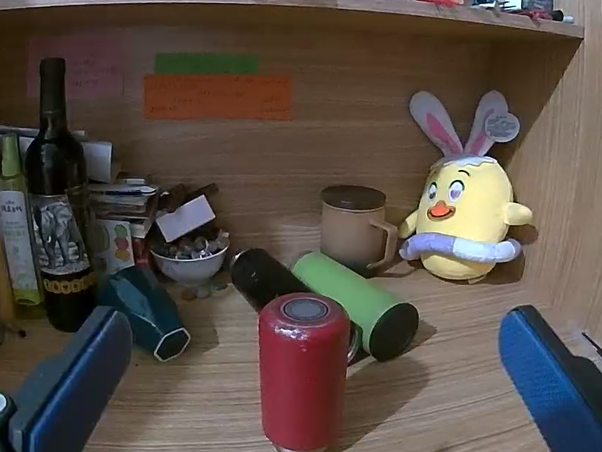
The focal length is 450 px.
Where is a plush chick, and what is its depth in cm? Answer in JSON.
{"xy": [458, 227], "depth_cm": 57.4}
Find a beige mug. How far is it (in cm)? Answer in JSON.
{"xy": [358, 236], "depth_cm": 60.0}
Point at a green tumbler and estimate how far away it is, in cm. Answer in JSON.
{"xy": [389, 322], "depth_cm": 42.5}
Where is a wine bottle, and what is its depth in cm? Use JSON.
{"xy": [56, 165], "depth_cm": 39.9}
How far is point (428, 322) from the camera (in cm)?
51.4
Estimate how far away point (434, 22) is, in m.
0.458
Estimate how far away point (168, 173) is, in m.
0.613
